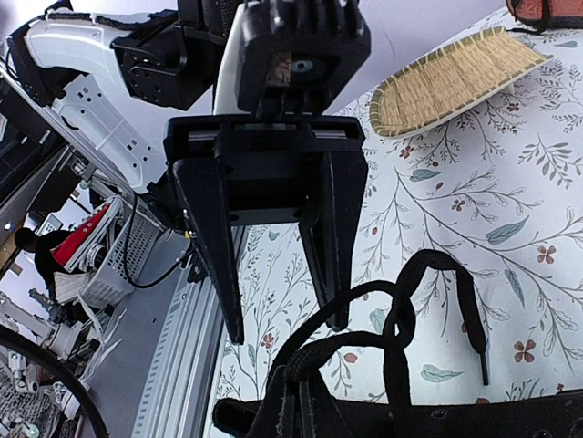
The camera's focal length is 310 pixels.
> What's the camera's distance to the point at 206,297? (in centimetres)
41.1 cm
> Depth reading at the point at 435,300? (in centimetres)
18.9 cm
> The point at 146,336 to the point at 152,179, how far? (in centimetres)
26.6 cm
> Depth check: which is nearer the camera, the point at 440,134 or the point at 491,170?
The point at 491,170
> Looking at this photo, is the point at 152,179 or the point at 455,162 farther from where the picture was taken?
The point at 152,179
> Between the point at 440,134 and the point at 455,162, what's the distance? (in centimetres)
5.4 cm
